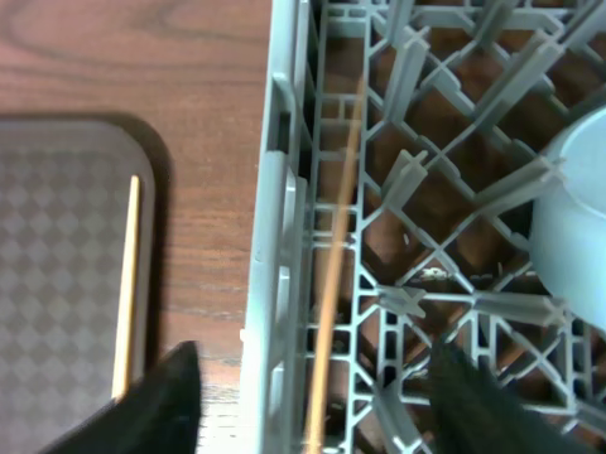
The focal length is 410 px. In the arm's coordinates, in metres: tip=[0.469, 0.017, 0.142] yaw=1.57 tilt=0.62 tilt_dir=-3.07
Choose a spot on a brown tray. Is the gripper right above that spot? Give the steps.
Brown tray: pixel (19, 254)
Spot straight below the gripper: (330, 334)
Error right in the image ≈ -0.198 m
Error up in the image ≈ 0.045 m
Image right, in the arm's axes = (cos(yaw), sin(yaw)) = (cos(1.57), sin(1.57)) = (0.001, 1.000)
Image up, in the arm's axes = (-sin(yaw), cos(yaw)) = (-1.000, 0.001)
Move = error right × image right + error up × image up = -0.198 × (0.001, 1.000) + 0.045 × (-1.000, 0.001) = (-0.045, -0.198) m
Goal = tip + move = (0.469, 0.017) + (-0.045, -0.198) = (0.424, -0.181) m
Length of the move = √((-0.045)² + (-0.198)²) = 0.203 m
Lined up (within 0.02 m)? 0.203 ≥ 0.02, so no
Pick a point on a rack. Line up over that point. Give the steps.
Rack: pixel (284, 189)
Spot straight below the gripper: (330, 334)
Error right in the image ≈ -0.016 m
Error up in the image ≈ 0.060 m
Image right, in the arm's axes = (cos(yaw), sin(yaw)) = (cos(1.57), sin(1.57)) = (0.001, 1.000)
Image up, in the arm's axes = (-sin(yaw), cos(yaw)) = (-1.000, 0.001)
Move = error right × image right + error up × image up = -0.016 × (0.001, 1.000) + 0.060 × (-1.000, 0.001) = (-0.060, -0.016) m
Goal = tip + move = (0.469, 0.017) + (-0.060, -0.016) = (0.409, 0.001) m
Length of the move = √((-0.060)² + (-0.016)²) = 0.062 m
Lined up already (within 0.02 m)? 0.062 ≥ 0.02, so no
